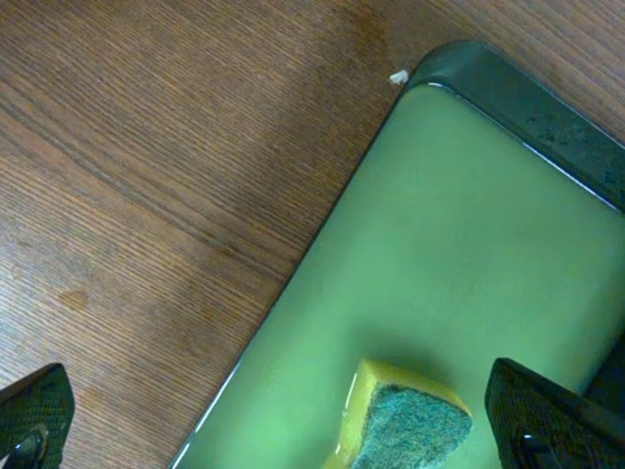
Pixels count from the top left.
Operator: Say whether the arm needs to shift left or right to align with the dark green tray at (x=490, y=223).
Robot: Right.
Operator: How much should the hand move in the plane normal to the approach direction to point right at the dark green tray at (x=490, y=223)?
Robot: 11.0 centimeters right, 2.0 centimeters down.
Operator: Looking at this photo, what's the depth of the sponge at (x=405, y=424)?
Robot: 19.8 centimeters.
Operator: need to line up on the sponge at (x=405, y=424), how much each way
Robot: 5.9 centimeters right, 9.5 centimeters down.
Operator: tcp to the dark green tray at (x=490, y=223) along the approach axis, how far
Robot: 13.3 centimeters.
